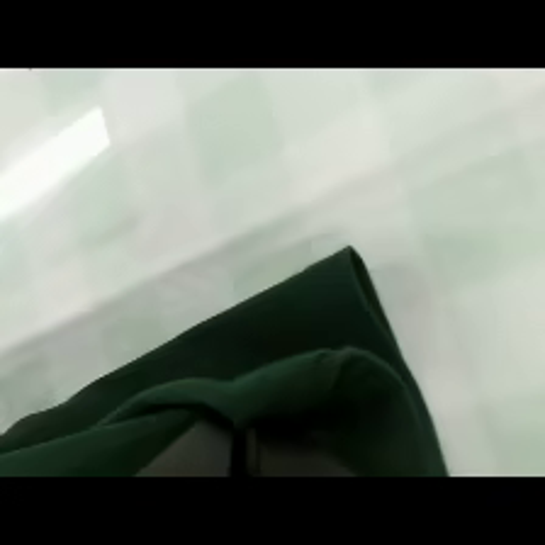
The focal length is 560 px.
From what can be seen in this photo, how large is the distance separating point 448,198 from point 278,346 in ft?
0.269

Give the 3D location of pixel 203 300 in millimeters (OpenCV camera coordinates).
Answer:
(-14, -1, 242)

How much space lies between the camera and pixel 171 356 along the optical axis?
24.4cm

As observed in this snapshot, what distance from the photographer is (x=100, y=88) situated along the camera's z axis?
0.276m

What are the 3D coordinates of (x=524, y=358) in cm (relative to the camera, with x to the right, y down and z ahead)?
(9.2, 1.8, 17.9)

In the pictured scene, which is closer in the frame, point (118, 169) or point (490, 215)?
point (490, 215)

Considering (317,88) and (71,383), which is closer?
(317,88)

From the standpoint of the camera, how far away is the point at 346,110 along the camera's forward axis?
8.36 inches

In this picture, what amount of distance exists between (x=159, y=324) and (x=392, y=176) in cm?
11.9

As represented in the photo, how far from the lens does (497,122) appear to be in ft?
0.612

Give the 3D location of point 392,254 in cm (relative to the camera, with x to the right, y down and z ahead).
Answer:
(5.7, -1.8, 20.1)

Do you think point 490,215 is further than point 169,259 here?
No

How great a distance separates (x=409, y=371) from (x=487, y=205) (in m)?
0.062

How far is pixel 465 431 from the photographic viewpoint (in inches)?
7.37

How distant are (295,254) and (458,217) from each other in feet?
0.201

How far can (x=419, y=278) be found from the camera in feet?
0.644

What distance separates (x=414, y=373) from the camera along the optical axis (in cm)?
19.6

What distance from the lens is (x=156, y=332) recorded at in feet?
0.833

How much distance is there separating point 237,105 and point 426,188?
0.089 m

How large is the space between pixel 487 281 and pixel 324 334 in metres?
0.059

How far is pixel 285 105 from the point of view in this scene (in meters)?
0.225
